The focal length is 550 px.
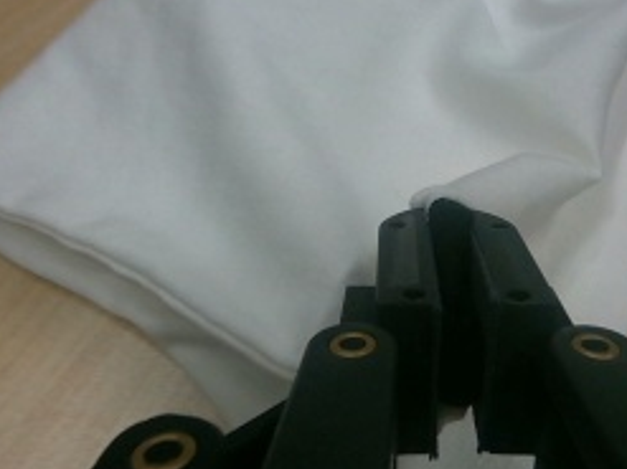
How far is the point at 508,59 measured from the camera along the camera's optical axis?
0.542 ft

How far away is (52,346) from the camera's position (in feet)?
0.472

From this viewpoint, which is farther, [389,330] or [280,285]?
[280,285]

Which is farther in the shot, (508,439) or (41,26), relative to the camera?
(41,26)

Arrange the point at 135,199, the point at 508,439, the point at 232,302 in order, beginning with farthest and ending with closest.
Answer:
the point at 135,199
the point at 232,302
the point at 508,439

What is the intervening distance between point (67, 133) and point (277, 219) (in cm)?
8.1

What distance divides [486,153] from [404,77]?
35mm

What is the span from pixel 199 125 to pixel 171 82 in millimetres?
22

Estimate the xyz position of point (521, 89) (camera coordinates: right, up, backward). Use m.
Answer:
(0.062, 0.043, -0.155)

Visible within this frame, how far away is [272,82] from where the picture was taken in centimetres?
16.1

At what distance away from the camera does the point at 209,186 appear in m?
0.146

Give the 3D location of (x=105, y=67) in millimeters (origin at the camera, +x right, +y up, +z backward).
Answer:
(-65, 53, -183)

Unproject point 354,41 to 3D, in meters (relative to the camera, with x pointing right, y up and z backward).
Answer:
(0.013, 0.060, -0.170)

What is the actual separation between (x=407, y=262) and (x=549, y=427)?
0.101 ft

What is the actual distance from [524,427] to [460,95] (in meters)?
0.114

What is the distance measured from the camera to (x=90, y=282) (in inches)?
5.34

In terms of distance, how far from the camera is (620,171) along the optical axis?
149 mm

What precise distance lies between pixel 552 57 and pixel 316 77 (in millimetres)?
75

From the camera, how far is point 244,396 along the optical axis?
112 millimetres

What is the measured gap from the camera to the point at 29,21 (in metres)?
0.210

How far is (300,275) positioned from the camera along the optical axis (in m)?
0.123

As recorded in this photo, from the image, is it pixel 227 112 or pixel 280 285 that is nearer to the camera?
pixel 280 285

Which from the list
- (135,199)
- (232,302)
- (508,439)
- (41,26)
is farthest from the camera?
(41,26)
